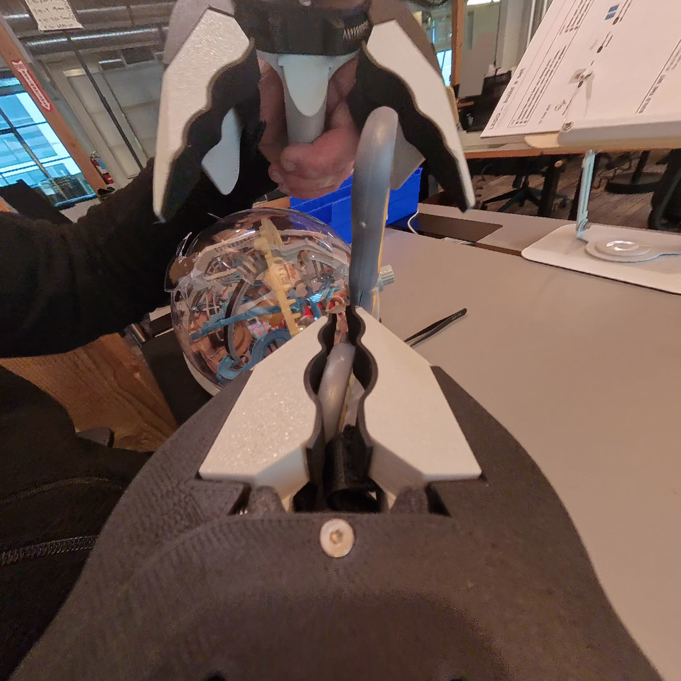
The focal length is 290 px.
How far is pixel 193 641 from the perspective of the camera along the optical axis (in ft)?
0.13

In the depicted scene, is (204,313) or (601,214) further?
(601,214)

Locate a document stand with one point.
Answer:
[589,73]

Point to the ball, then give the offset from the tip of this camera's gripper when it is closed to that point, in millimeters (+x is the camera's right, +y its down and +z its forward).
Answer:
(258, 294), offset (-60, -18, 52)

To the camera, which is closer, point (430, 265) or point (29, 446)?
point (29, 446)

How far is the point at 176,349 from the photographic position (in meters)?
0.45

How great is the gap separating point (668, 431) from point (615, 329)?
137 mm

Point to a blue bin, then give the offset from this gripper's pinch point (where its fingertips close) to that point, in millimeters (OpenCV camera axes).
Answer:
[331, 210], offset (-20, -277, 486)

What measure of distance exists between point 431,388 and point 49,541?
22.7 cm

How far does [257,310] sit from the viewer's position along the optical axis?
0.665 feet

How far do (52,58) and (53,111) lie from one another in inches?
64.76

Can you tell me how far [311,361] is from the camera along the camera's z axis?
9.7 cm

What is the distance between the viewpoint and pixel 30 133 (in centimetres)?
408.1

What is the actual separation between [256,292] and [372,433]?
0.524 ft

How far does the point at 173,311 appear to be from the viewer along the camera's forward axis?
22.8 centimetres

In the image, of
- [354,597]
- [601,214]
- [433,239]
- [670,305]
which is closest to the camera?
[354,597]

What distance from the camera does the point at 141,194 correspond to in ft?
0.89

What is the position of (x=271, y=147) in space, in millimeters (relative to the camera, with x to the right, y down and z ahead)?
(-47, -133, 196)

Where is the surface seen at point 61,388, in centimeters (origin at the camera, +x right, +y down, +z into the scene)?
(-63.4, 10.9, 64.8)

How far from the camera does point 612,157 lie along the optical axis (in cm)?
287.0
